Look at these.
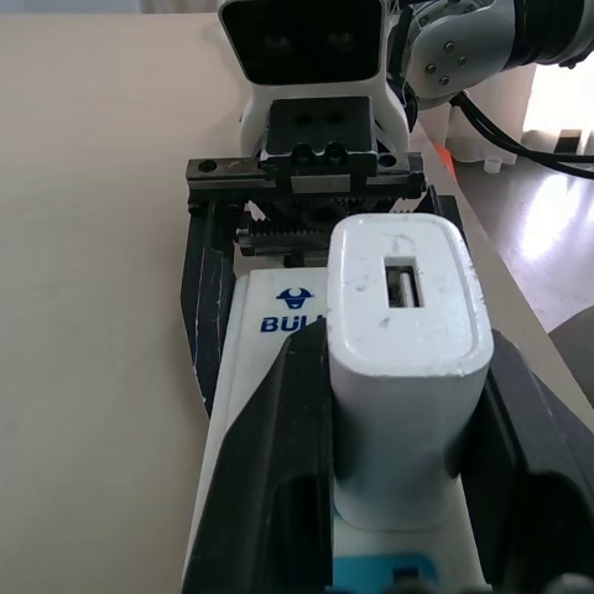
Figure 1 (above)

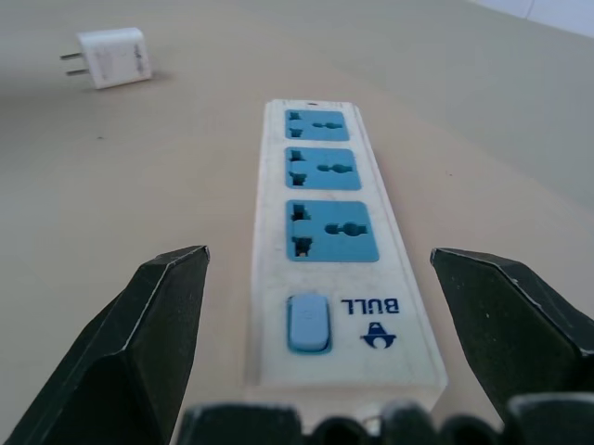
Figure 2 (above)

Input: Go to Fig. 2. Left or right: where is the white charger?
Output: left
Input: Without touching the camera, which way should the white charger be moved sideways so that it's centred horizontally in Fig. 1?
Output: left
